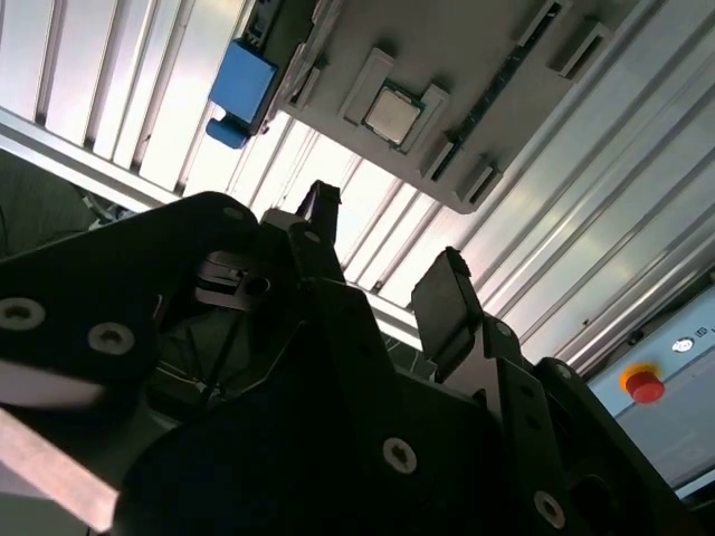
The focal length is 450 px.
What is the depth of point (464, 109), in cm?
33.0
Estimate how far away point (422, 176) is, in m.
0.341
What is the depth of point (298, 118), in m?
0.339
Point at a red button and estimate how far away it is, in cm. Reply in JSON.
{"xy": [644, 385], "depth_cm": 39.7}
